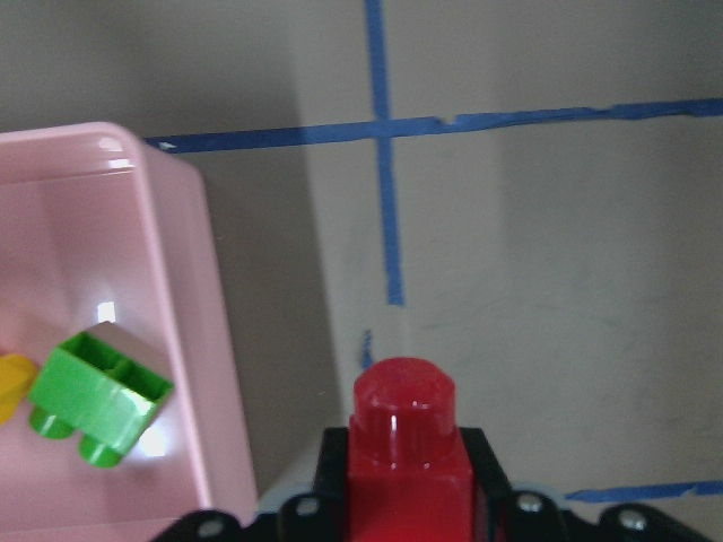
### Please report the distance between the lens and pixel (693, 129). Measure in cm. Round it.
Estimated at 30 cm.

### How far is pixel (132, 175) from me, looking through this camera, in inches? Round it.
I'd say 12 in.

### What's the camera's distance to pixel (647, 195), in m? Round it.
Pixel (647, 195) sits about 0.31 m away.

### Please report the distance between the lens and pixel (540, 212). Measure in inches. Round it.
12 in.

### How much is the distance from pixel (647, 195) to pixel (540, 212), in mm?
About 63 mm.

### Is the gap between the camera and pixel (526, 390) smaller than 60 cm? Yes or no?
yes

